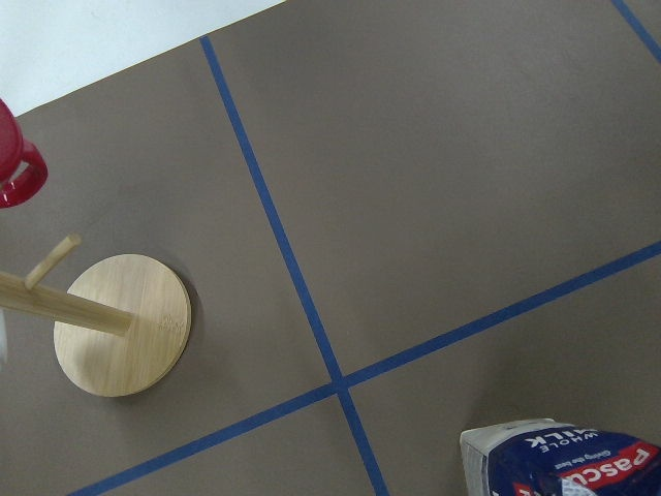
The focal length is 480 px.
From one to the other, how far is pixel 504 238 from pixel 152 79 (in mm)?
401

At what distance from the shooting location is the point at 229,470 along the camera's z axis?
0.40 metres

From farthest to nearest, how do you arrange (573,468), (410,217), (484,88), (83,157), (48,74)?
(48,74)
(83,157)
(484,88)
(410,217)
(573,468)

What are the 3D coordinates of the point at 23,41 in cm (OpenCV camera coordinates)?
(-36.6, -24.8, 56.7)

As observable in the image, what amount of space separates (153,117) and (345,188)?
0.22 meters

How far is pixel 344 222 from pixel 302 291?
0.247 feet

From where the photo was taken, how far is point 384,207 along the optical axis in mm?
447

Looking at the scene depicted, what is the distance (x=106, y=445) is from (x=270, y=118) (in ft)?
1.11

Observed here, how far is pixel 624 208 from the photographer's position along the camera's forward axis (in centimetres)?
42.0

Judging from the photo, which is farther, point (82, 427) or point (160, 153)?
point (160, 153)

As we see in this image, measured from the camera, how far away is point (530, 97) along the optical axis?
461 millimetres

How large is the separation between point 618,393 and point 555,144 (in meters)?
0.22

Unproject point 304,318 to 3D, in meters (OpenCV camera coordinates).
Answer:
(-0.024, 0.060, 0.426)

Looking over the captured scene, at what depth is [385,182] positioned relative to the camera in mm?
454

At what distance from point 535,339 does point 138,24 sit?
0.54 m

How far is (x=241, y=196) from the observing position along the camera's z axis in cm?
46.8

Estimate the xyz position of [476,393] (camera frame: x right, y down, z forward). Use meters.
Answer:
(0.119, 0.116, 0.391)

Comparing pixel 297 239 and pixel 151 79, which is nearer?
pixel 297 239

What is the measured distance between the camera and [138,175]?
0.49m

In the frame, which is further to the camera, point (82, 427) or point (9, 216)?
point (9, 216)

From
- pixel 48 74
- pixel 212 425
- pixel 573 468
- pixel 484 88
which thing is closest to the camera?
pixel 573 468

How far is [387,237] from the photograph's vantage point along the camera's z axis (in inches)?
17.25

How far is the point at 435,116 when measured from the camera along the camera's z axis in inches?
18.40
